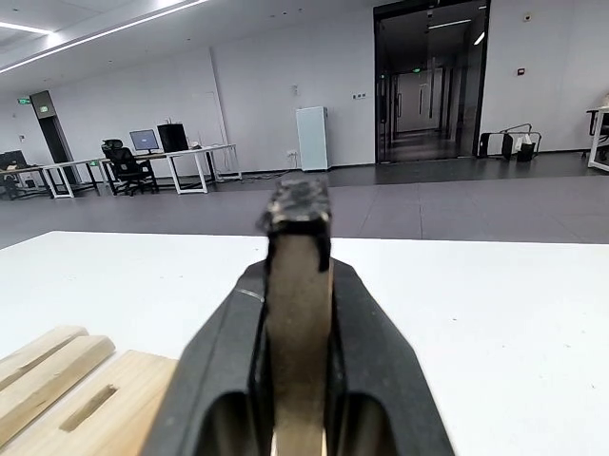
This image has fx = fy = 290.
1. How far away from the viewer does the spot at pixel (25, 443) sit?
Roughly 6.7 inches.
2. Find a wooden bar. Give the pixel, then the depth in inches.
(297, 314), 2.4 inches
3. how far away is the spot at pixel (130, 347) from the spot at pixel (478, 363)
Roughly 11.6 inches.
